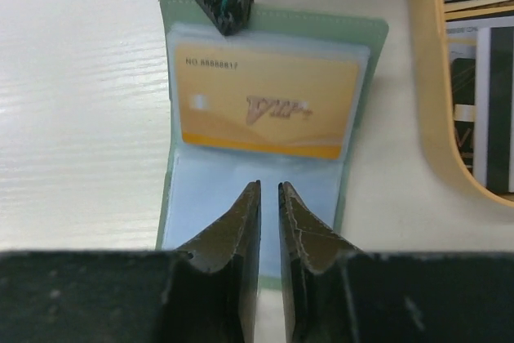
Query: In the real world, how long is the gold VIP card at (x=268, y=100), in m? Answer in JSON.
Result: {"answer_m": 0.089}
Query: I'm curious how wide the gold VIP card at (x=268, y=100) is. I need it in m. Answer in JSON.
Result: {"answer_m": 0.054}
